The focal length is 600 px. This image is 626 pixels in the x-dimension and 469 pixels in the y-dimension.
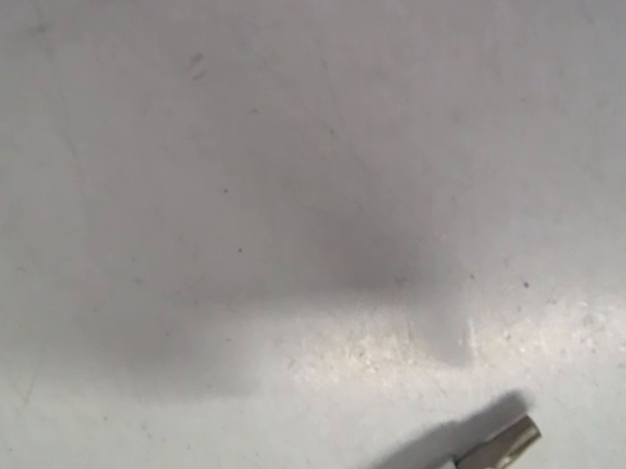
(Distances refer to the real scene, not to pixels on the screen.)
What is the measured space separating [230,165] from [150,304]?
0.094 feet

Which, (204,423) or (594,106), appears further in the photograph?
(204,423)

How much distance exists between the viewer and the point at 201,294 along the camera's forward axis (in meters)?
0.108

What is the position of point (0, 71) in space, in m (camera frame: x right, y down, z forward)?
(-0.047, -0.024, 0.093)

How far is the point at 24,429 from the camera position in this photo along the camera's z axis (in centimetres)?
11.9

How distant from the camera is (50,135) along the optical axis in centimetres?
9.7

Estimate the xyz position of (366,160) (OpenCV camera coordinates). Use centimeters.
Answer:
(0.9, -1.2, 9.8)

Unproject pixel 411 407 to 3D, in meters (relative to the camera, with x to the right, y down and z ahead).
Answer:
(0.019, 0.031, 0.118)

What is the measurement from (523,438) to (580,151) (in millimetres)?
55

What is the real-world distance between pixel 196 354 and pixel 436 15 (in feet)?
0.227

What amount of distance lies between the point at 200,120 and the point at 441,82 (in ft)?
0.127

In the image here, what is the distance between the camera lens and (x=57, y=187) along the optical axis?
0.100 meters

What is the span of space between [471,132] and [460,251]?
2.0cm

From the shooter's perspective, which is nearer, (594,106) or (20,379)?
(594,106)

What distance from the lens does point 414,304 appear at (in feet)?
0.357

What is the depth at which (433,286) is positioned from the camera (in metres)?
0.107

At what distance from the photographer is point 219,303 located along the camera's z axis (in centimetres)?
10.8

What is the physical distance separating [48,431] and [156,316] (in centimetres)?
3.2

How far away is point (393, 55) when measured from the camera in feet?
0.300

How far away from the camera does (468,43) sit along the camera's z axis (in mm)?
91
